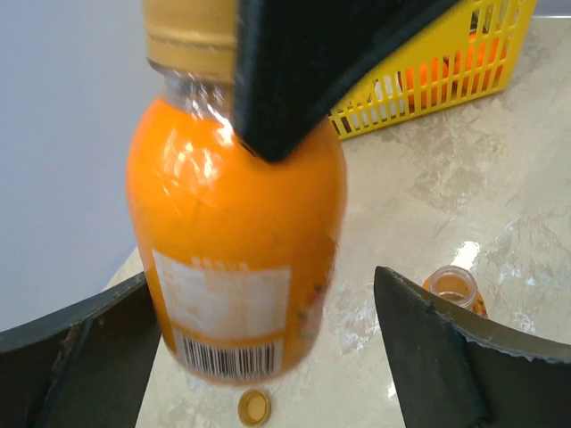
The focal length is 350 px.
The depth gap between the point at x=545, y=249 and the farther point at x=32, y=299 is 16.1 cm.
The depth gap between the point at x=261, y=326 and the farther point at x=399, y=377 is 2.5 cm.
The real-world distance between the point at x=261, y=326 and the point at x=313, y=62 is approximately 6.5 cm.
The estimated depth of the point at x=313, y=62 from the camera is 6.3 cm.
